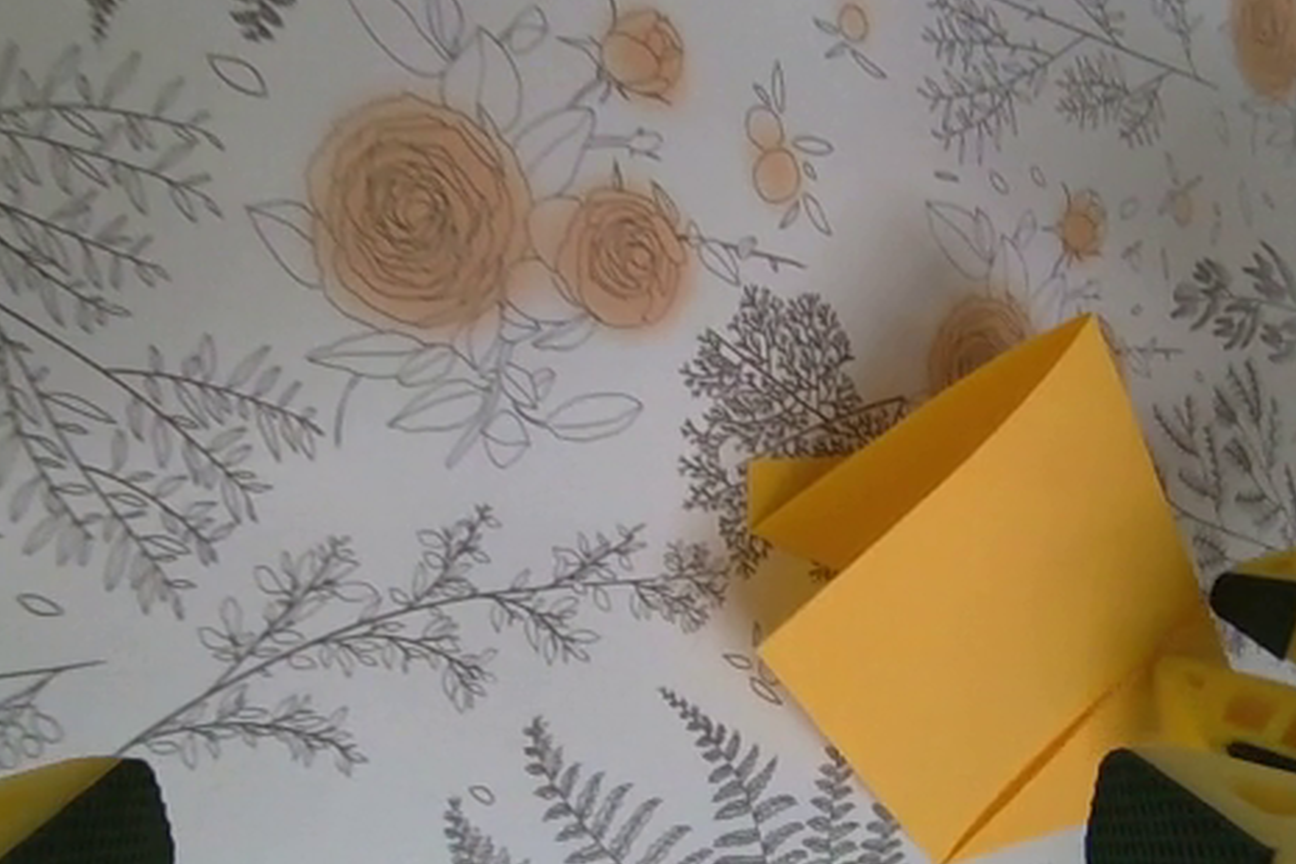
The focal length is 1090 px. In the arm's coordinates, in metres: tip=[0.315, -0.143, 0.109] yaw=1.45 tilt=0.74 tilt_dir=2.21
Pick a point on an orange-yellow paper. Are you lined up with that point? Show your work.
Orange-yellow paper: pixel (1001, 547)
Where the gripper would land if lowered straight down: (296, 642)
Error right in the picture ≈ 0.131 m
Error up in the picture ≈ 0.009 m
Picture right, in the arm's axes = (cos(yaw), sin(yaw)) = (cos(1.45), sin(1.45)) = (0.121, 0.993)
Picture up, in the arm's axes = (-sin(yaw), cos(yaw)) = (-0.993, 0.121)
Move = error right × picture right + error up × picture up = 0.131 × (0.121, 0.993) + 0.009 × (-0.993, 0.121) = (0.007, 0.131) m
Goal = tip + move = (0.315, -0.143) + (0.007, 0.131) = (0.322, -0.012) m
Distance to move = √(0.007² + 0.131²) = 0.131 m
Lined up (within 0.02 m)? 0.131 ≥ 0.02, so no
